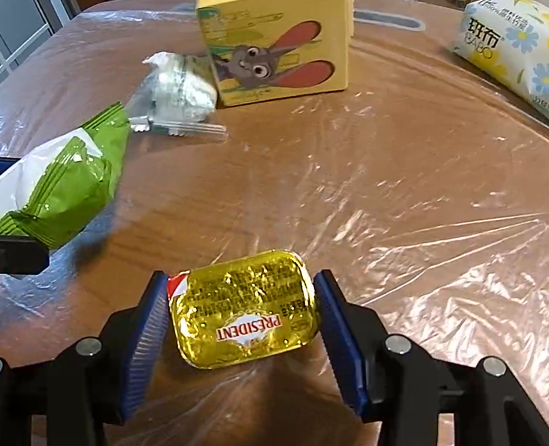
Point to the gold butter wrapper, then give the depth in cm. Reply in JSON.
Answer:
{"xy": [244, 309], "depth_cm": 11.2}

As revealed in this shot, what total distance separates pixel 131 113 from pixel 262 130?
82 mm

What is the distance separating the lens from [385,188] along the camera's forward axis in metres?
0.171

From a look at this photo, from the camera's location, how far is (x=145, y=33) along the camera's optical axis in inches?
11.83

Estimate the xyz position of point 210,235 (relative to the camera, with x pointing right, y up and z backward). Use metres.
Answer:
(-0.032, -0.006, -0.168)

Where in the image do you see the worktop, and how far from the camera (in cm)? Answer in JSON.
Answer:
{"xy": [428, 214], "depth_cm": 16.0}

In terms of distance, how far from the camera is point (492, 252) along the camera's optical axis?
14.5 cm

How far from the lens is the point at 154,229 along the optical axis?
0.570 ft

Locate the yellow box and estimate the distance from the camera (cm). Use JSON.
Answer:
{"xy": [278, 31], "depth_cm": 16.9}

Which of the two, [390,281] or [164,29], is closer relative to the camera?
[390,281]

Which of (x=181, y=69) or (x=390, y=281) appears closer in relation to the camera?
(x=390, y=281)

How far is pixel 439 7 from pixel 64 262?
402mm

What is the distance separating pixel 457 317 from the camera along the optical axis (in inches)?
5.22

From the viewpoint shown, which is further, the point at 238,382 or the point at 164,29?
the point at 164,29

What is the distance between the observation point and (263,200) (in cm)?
17.6

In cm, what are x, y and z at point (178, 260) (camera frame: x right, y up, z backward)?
(-4.7, -1.9, -16.3)

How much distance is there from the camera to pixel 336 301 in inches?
3.94

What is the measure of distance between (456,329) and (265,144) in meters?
0.142

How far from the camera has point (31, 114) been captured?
0.842ft

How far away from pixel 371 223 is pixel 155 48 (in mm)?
256
